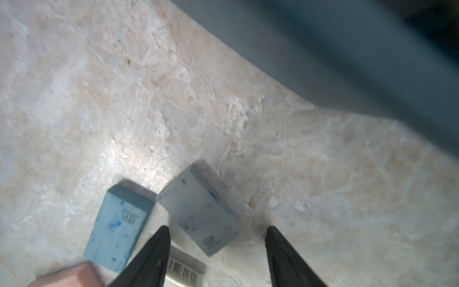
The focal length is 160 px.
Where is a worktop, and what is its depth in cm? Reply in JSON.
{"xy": [123, 99], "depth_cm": 8.5}
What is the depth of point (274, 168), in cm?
9.0
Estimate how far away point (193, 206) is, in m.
0.085
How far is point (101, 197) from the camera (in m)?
0.097
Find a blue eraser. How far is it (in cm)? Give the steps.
Location: (116, 230)
Endpoints: (99, 265), (134, 190)
Size in pixels = √((134 - 99)² + (265 - 190)²) = 83 px
Real size ≈ 4.7 cm
Distance = focal length × real size / size in pixels = 160 × 4.7 / 83 = 9.1 cm
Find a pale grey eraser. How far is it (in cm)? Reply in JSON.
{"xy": [201, 213], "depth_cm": 8.6}
